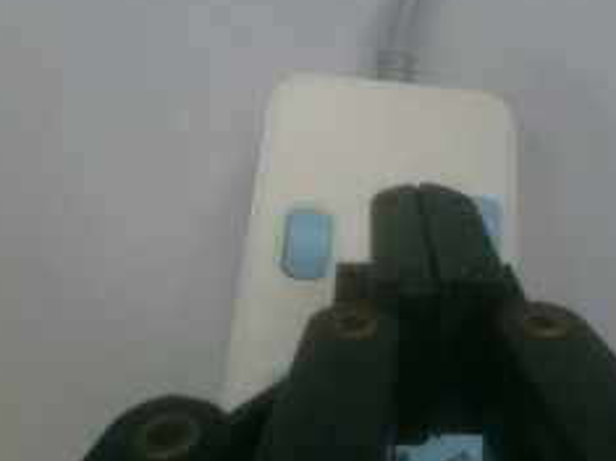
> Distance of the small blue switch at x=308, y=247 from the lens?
Approx. 14.6 cm
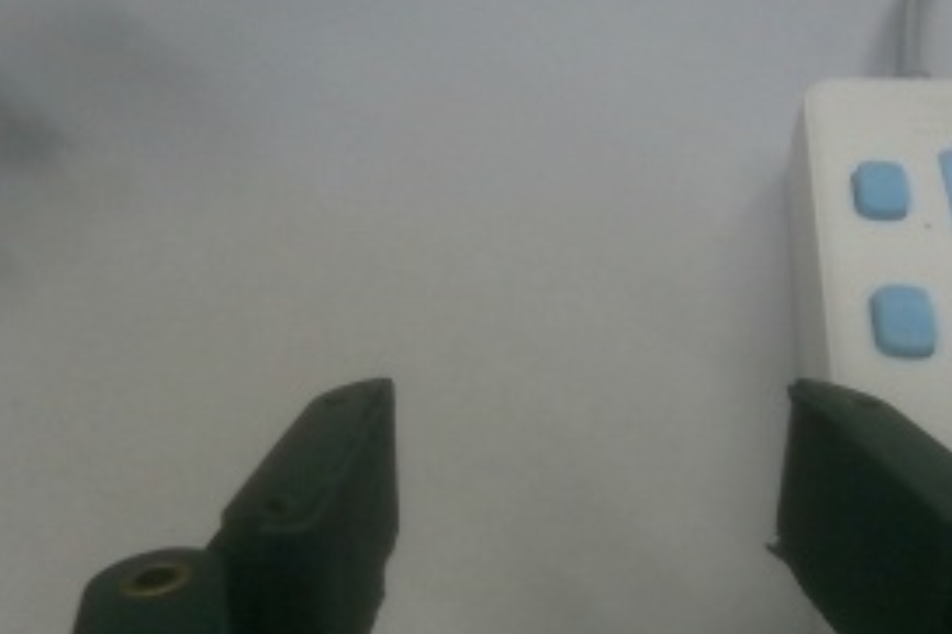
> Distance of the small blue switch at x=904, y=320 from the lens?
Approx. 16.0 cm
